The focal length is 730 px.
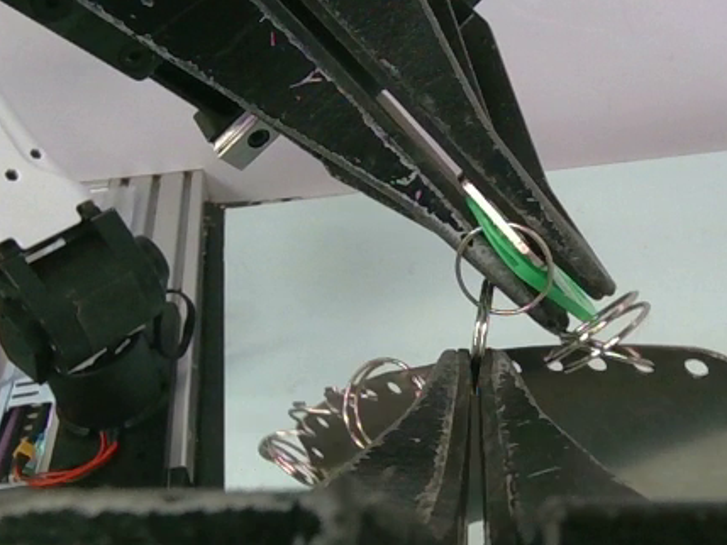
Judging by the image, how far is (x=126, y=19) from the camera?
0.403ft

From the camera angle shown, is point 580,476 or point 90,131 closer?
point 580,476

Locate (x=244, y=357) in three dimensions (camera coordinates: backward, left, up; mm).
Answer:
(-558, 85, -63)

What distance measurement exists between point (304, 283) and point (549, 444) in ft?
1.755

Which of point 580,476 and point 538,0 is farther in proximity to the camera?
point 538,0

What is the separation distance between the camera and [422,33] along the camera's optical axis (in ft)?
0.411

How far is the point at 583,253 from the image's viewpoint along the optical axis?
0.137 m

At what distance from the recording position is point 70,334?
41.9cm

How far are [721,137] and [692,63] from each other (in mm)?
114

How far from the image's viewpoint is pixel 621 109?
0.775 meters

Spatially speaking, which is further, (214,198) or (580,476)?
(214,198)

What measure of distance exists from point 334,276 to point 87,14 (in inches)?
19.22

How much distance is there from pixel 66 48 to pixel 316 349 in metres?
0.362

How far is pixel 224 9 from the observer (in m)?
0.124

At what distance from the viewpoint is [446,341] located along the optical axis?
1.811 ft

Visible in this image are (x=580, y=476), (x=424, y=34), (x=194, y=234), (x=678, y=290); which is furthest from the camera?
(x=194, y=234)

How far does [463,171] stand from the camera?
0.133 m

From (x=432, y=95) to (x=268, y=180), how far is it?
658 mm

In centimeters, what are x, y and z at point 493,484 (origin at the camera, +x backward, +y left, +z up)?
(-7.9, -1.4, -2.4)

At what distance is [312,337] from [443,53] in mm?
453

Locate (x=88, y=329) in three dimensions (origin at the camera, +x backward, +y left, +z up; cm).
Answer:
(-42.5, 14.7, -3.1)

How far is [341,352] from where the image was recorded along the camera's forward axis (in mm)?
552

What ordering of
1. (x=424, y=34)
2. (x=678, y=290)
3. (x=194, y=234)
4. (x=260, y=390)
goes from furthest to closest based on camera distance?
(x=194, y=234) > (x=678, y=290) > (x=260, y=390) > (x=424, y=34)
